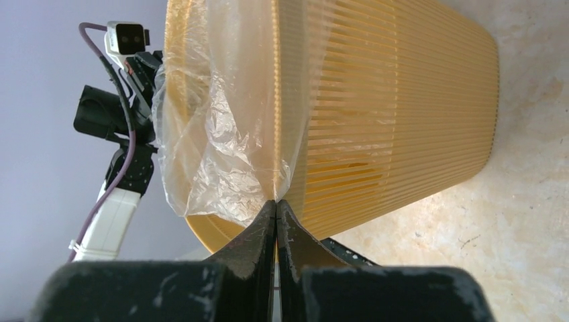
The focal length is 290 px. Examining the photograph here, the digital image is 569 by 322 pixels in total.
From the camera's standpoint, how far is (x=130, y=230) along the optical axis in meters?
0.775

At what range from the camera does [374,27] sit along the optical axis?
0.634 feet

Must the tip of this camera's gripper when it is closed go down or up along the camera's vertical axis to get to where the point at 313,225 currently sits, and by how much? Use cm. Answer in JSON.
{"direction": "down", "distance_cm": 2.0}

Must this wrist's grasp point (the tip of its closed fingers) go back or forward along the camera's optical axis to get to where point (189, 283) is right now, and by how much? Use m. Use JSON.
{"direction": "back", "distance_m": 0.117}

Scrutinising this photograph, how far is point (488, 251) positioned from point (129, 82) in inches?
20.19

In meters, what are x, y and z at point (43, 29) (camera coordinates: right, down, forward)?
(-0.515, -0.286, 0.613)

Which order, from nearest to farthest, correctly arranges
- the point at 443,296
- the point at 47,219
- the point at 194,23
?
1. the point at 443,296
2. the point at 194,23
3. the point at 47,219

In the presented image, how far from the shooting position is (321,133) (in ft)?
0.602

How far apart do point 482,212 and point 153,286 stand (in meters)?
0.401

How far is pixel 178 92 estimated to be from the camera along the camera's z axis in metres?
0.304

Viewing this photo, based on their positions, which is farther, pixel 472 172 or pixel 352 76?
pixel 472 172

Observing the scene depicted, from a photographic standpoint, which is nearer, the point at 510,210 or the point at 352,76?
the point at 352,76

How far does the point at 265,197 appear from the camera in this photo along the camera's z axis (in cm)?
15.9

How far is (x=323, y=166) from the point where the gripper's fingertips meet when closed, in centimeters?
5.2

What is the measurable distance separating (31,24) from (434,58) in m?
0.776

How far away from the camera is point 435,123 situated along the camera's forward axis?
0.807ft

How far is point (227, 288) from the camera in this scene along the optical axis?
0.036 metres

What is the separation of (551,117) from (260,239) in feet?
1.109

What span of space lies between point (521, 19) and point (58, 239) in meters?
0.945

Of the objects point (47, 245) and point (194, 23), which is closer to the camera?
point (194, 23)

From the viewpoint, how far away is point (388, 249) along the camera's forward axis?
46.1 cm

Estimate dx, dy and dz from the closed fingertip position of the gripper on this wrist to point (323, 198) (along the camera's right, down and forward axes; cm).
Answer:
(3.0, 0.3, 4.2)

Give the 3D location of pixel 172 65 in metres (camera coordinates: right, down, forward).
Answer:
(-0.119, -0.103, 0.304)

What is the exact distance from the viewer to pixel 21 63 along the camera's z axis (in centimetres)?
60.3

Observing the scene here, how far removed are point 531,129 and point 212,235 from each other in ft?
1.114

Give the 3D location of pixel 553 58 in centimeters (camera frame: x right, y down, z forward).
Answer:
(26.0, -10.1, 27.7)

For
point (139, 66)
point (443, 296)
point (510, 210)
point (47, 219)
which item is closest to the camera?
point (443, 296)
